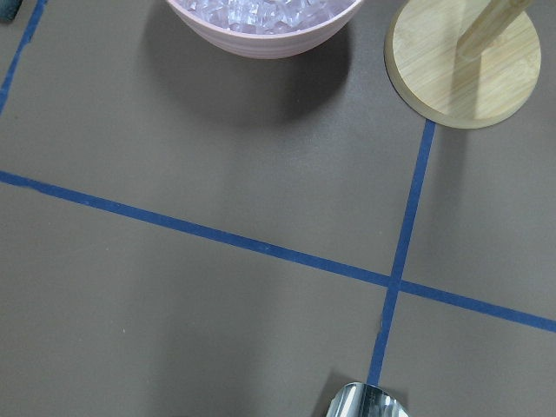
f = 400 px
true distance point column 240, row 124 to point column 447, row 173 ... 20.1 cm.
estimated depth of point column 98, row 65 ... 38.8 cm.
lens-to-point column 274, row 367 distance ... 34.8 cm.
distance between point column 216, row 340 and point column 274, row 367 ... 5.6 cm.
